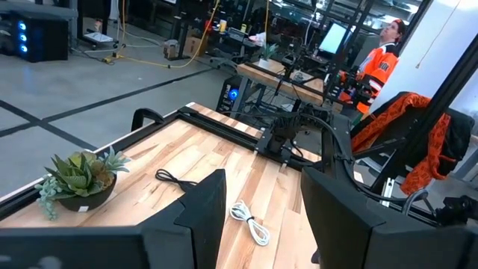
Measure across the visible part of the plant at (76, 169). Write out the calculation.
True size ≈ 7.3 cm
Edges: (69, 157), (91, 194)
Size in pixels = √((91 − 69)² + (194 − 157)²) = 43 px
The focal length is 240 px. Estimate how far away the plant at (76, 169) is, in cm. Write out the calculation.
Depth = focal length × true size ÷ size in pixels = 240 × 7.3 ÷ 43 = 40.7 cm
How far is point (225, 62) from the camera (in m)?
4.896
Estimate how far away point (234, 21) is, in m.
4.155
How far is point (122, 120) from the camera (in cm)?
224.2
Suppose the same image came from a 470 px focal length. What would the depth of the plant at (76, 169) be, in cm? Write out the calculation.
Depth = focal length × true size ÷ size in pixels = 470 × 7.3 ÷ 43 = 79.8 cm
